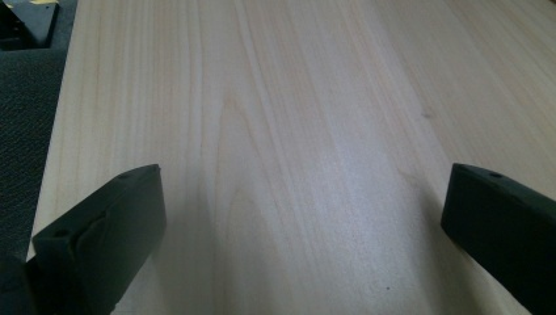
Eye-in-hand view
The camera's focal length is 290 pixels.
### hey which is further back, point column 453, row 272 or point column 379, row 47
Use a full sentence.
Of point column 453, row 272 and point column 379, row 47, the more remote from the camera is point column 379, row 47.

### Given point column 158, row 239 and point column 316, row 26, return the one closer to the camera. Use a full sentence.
In the comparison between point column 158, row 239 and point column 316, row 26, the closer to the camera is point column 158, row 239.

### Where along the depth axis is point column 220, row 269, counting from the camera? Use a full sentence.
The z-distance from the camera to point column 220, row 269 is 8.9 centimetres.

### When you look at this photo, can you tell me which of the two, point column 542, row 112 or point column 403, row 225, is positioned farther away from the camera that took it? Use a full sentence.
Between point column 542, row 112 and point column 403, row 225, the object deeper in the scene is point column 542, row 112.

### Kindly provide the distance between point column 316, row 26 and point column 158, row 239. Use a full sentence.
Measured in 3D, the distance from point column 316, row 26 to point column 158, row 239 is 11.9 centimetres.

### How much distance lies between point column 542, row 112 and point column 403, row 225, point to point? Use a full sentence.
The direct distance between point column 542, row 112 and point column 403, row 225 works out to 8.1 centimetres.

